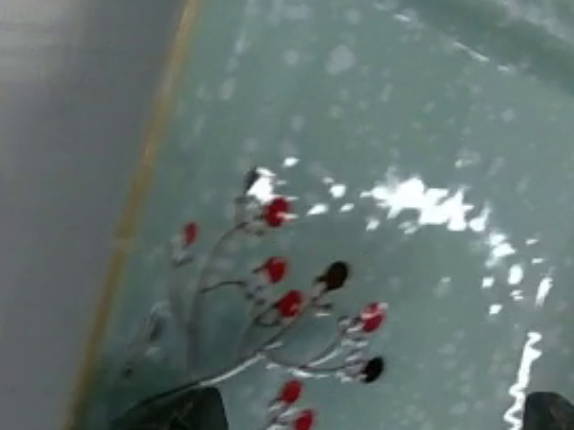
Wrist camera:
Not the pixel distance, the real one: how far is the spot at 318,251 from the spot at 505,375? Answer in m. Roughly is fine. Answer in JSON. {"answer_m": 0.06}
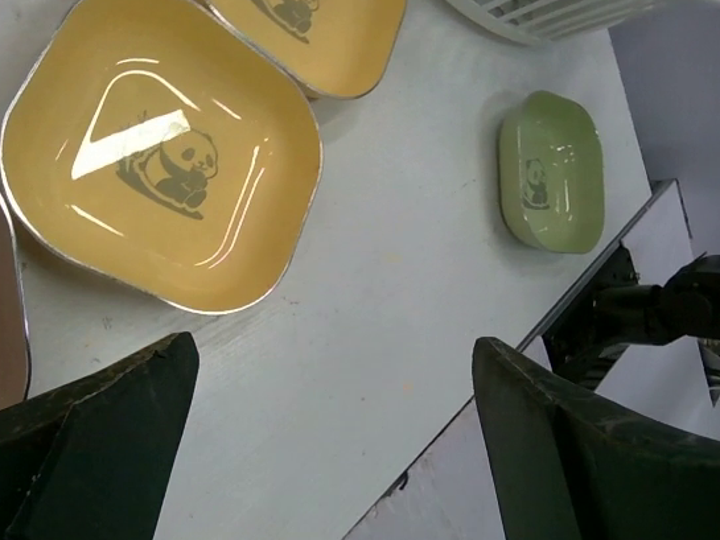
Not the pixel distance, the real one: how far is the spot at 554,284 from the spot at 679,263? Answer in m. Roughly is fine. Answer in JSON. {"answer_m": 0.33}
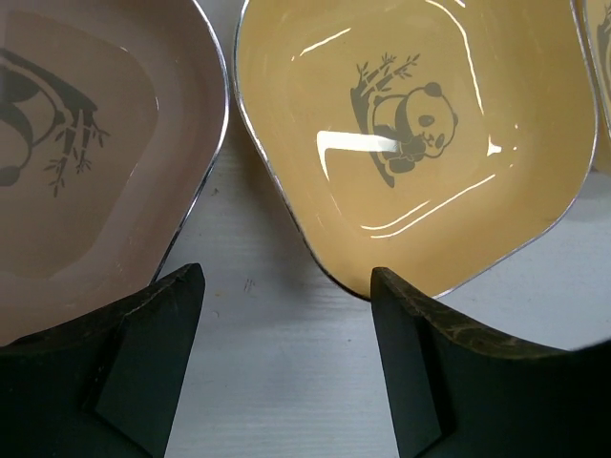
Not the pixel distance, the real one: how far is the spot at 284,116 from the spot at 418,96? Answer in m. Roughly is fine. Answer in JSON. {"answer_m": 0.07}
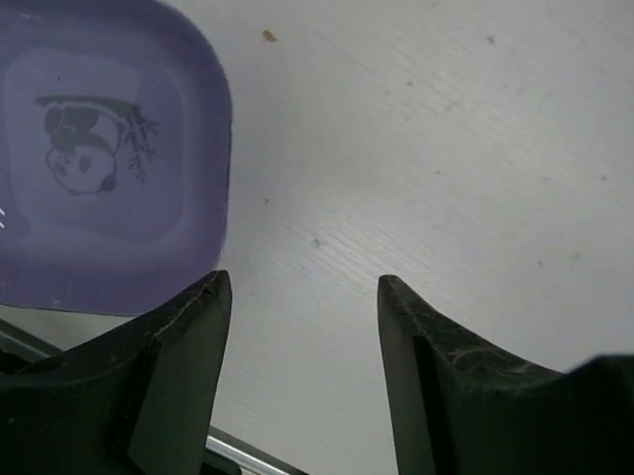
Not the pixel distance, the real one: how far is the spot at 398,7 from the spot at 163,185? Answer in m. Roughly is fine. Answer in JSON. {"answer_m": 0.14}
